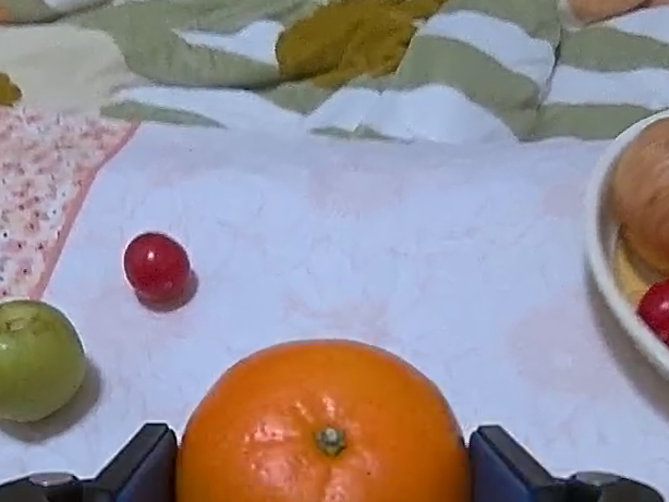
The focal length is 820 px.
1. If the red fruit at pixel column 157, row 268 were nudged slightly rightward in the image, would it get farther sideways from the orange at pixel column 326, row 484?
no
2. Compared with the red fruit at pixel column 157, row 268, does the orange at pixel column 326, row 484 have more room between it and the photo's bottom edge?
no
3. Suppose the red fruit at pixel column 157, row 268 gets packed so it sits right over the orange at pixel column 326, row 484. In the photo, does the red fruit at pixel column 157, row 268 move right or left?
right
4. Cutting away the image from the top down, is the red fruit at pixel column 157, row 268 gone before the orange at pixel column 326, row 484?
yes
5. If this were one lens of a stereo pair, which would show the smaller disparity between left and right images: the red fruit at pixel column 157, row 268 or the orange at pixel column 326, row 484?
the red fruit
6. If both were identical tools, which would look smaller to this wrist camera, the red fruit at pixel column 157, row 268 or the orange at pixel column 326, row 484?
the red fruit
